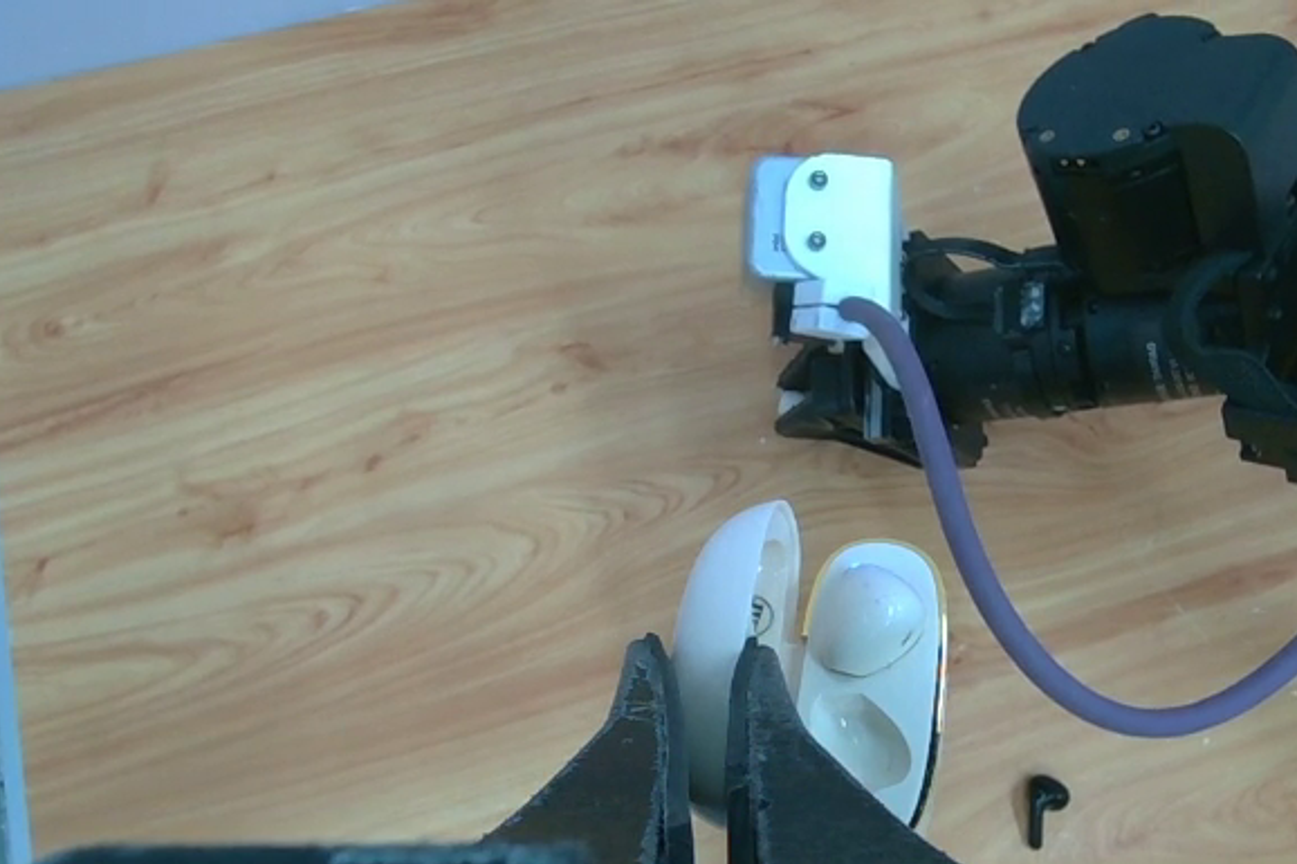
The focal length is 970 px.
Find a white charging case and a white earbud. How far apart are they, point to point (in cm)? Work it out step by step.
White charging case: pixel (874, 717), depth: about 14.8 cm
White earbud: pixel (867, 618), depth: about 15.2 cm
Difference across the image: about 1.5 cm
Depth difference = 15.2 - 14.8 = 0.4 cm
Total distance = sqrt(difference across the image^2 + depth difference^2) = sqrt(1.5^2 + 0.4^2) = 1.6 cm
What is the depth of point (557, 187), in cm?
50.8
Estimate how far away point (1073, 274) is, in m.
0.326
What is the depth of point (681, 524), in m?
0.460
